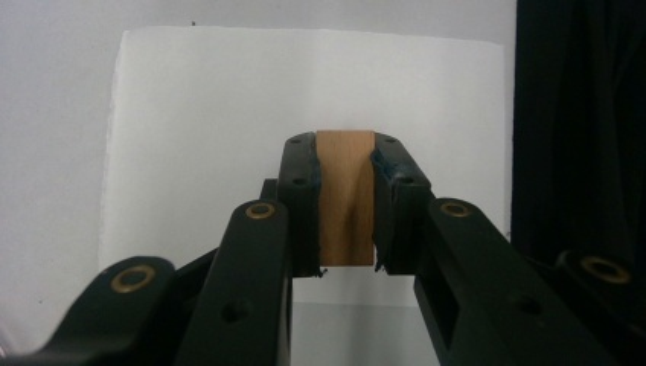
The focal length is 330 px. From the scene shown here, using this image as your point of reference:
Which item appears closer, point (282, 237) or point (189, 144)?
point (282, 237)

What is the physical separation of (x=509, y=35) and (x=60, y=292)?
19.7 cm

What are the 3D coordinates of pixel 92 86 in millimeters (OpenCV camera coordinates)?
(-90, -38, 127)

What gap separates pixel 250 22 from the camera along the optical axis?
12.9 cm

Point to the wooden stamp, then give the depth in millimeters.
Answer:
[345, 197], 90 millimeters

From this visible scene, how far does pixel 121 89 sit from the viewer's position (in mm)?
127

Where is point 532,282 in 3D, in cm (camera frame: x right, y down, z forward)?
(3.3, 1.6, 5.2)

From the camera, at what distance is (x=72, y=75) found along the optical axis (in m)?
0.127

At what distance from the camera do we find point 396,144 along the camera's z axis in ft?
0.307

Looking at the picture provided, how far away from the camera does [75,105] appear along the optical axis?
0.415 feet

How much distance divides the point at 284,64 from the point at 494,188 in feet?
0.306

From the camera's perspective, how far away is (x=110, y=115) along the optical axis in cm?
12.6

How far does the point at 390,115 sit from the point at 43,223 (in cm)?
13.7

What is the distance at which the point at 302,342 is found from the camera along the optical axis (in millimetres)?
120

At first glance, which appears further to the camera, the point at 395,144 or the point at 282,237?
the point at 395,144

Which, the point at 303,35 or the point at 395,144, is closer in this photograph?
the point at 395,144

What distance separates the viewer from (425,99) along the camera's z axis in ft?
0.418

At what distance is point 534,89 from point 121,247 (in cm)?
17.4
